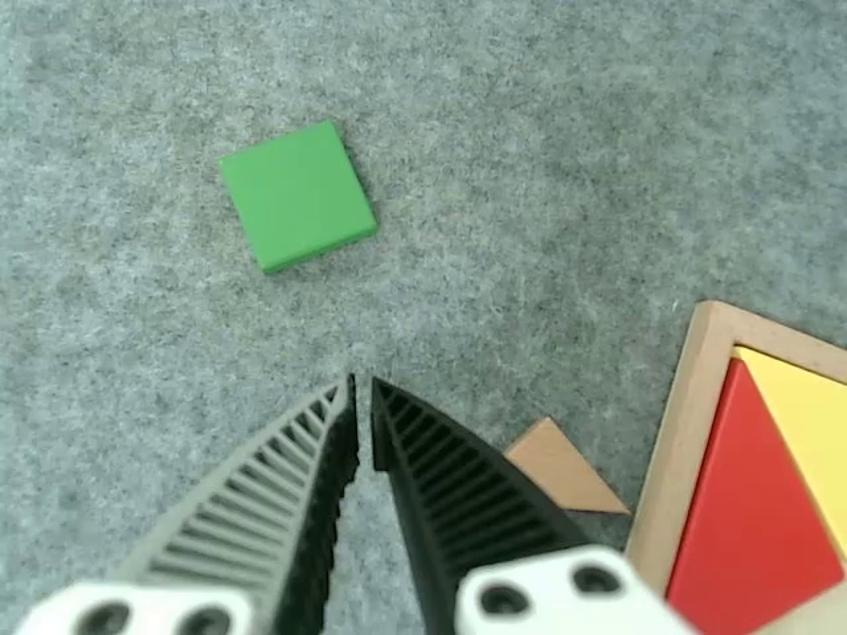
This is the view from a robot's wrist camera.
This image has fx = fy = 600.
**Swinging the camera right or left would put the tan triangle closer to the centre of view. Which is it?**
right

**Where would you grab the green square, its left or right side, to pull it in toward the middle of the image?**
right

**With x increasing toward the image's left edge, which of the green square or the tan triangle has the smaller x?**
the tan triangle

**Measuring sideways from the tray at (678, 443), which edge of the frame, right or left, could a ruler reach only in the longest distance?**
left

**With 12 o'clock as straight ahead, which is closer to the direction of the tray at (678, 443) for a viewer in front of the camera looking back at it: 3 o'clock or 9 o'clock?**
9 o'clock

